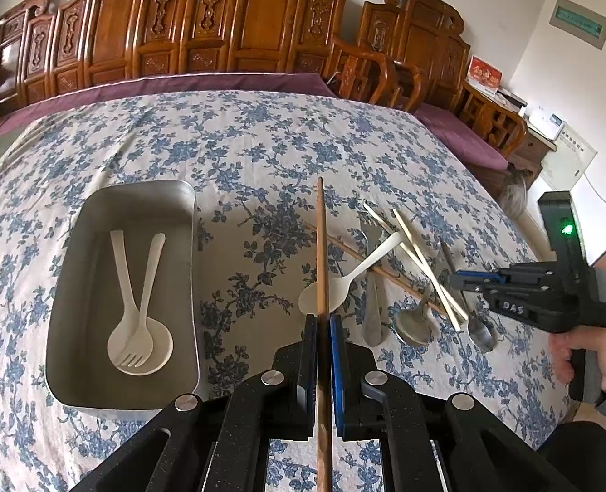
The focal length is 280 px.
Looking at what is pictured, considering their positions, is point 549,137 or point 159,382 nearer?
point 159,382

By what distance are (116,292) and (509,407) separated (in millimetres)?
423

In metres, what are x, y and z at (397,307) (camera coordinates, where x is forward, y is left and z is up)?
(0.271, -0.096, -0.063)

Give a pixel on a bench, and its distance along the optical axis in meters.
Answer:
(243, 141), 0.424 meters

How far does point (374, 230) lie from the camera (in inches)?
13.43

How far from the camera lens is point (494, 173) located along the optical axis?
40.25 inches

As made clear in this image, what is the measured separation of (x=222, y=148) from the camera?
0.399 m

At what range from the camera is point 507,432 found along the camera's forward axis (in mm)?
44

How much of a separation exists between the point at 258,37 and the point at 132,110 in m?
0.825

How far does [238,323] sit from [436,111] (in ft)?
4.586

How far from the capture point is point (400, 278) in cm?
29.7

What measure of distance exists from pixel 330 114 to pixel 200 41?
86.0 cm

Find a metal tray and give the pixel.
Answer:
(75, 263)

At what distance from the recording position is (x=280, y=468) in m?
0.156

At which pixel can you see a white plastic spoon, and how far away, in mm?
(154, 336), 194 mm

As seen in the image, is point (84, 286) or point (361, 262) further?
point (361, 262)

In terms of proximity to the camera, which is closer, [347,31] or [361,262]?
[361,262]

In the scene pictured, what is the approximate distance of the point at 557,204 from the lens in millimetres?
137

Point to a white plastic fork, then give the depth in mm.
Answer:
(130, 345), 176 mm

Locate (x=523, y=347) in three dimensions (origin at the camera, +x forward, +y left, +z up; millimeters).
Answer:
(258, -282, -130)

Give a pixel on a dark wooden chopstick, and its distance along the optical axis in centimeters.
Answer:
[322,263], 15.2 centimeters

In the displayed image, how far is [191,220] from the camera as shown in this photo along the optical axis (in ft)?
0.929
